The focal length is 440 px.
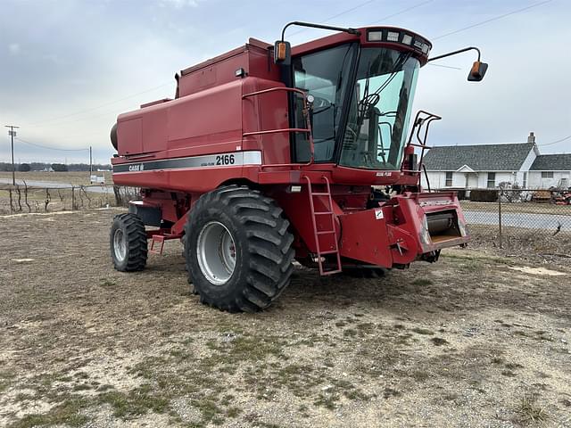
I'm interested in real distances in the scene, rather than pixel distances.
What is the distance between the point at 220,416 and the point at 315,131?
3.51 meters

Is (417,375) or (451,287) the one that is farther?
(451,287)

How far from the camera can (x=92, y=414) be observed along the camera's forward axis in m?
3.00

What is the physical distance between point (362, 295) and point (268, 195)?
1871 mm

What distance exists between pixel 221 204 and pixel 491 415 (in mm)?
3338

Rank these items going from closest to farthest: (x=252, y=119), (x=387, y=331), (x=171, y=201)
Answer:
(x=387, y=331) → (x=252, y=119) → (x=171, y=201)

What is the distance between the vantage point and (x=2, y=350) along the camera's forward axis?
4.09 m

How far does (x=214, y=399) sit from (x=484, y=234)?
33.7 feet

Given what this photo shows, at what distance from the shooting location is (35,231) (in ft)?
41.6

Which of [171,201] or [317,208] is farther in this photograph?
[171,201]

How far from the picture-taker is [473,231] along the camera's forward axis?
12.1 meters

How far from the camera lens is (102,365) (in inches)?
148

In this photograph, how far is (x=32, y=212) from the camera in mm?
17953

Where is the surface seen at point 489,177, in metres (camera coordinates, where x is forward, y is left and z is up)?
(38.94, -18.03, 3.20)

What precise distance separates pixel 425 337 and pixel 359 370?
1071 millimetres

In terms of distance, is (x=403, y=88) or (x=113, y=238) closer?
(x=403, y=88)

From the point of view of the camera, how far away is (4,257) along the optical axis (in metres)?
8.73

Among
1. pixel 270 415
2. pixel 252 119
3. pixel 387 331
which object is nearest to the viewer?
pixel 270 415

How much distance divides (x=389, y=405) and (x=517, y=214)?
57.8ft

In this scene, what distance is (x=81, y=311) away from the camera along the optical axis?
5273 millimetres

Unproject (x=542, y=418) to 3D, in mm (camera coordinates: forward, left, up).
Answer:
(2934, -1716, -1365)

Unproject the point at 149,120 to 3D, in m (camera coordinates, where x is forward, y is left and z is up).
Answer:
(7.28, 2.25, 1.54)

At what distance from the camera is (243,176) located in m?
5.38
